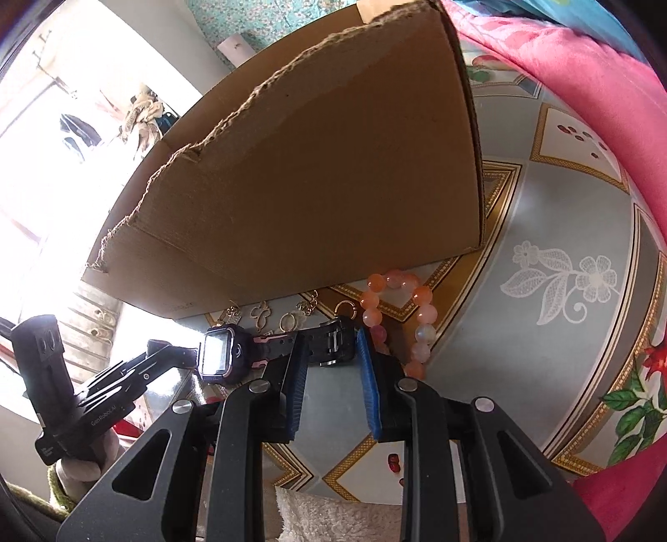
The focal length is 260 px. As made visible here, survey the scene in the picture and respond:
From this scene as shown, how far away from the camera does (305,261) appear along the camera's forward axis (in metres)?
0.13

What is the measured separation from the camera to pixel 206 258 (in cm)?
12.2

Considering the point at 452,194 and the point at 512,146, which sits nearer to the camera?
the point at 452,194

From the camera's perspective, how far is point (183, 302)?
0.18 meters

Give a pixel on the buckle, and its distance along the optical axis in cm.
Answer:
(334, 342), 12.5 cm

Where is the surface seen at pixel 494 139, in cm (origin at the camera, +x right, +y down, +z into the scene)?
(10.7, -8.9, 12.5)

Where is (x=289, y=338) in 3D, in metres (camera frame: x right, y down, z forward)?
(-0.025, 0.037, 0.149)

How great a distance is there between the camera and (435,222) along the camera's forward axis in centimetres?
9.8

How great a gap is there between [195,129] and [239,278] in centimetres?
26.7

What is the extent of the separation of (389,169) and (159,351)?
0.22 m

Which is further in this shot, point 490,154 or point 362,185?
point 490,154

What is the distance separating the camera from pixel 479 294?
107mm

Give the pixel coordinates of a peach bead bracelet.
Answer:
(400, 317)

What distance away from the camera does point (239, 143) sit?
64 millimetres

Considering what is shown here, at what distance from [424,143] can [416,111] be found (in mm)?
12

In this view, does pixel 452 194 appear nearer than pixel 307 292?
Yes

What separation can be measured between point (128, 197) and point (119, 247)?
0.562 feet

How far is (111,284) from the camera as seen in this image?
0.15 metres

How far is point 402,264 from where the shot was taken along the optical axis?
128mm
